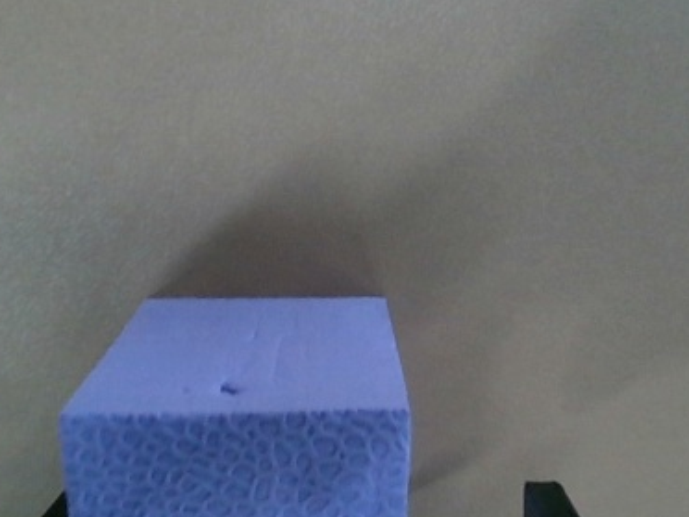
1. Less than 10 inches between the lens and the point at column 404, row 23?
Yes.
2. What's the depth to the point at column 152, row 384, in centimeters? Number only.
12.6
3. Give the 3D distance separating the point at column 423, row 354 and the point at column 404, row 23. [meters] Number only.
0.081
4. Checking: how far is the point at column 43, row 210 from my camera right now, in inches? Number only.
6.7
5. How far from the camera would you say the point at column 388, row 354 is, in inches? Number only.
5.4
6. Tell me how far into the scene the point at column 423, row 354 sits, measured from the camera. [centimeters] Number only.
18.1
